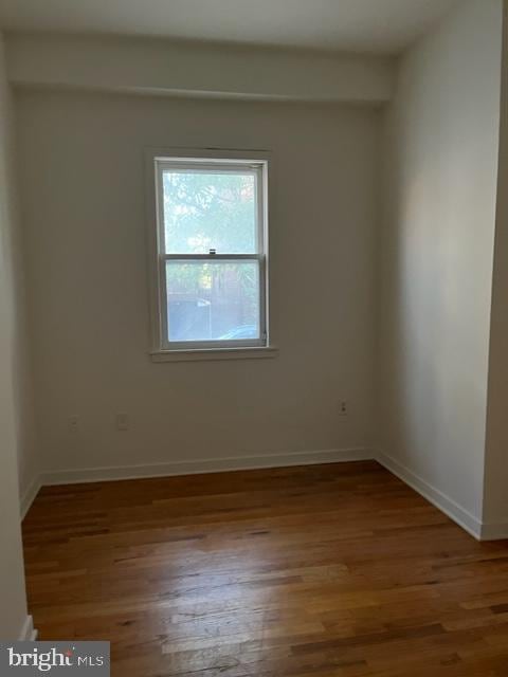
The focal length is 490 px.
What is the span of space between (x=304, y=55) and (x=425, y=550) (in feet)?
10.3

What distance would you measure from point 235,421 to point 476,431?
5.53 ft

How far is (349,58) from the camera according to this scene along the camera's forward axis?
335cm

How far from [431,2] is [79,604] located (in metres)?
3.50

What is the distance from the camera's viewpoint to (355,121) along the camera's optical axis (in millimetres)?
3605

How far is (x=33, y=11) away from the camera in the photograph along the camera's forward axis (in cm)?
271

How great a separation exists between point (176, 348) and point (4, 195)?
1459 millimetres

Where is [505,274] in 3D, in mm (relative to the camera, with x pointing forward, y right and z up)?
(2520, 1287, 328)

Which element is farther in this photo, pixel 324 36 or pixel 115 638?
pixel 324 36

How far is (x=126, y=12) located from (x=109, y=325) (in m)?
1.89

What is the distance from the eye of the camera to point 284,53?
325 centimetres

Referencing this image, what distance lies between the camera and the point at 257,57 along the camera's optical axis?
10.6 feet

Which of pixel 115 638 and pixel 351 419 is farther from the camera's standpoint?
pixel 351 419

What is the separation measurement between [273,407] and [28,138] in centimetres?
251

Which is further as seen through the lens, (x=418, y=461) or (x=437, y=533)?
(x=418, y=461)

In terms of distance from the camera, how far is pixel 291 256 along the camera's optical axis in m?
3.63

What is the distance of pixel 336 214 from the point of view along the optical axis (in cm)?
366

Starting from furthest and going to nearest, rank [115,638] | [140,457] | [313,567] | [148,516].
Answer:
[140,457]
[148,516]
[313,567]
[115,638]

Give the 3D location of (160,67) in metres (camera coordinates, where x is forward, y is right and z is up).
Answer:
(3.13, -0.60, 1.73)

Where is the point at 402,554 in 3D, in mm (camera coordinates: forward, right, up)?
(2535, 766, -1115)

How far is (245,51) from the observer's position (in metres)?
3.20

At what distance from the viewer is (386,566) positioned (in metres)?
2.43

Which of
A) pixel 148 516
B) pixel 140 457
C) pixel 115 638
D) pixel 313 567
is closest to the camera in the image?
pixel 115 638
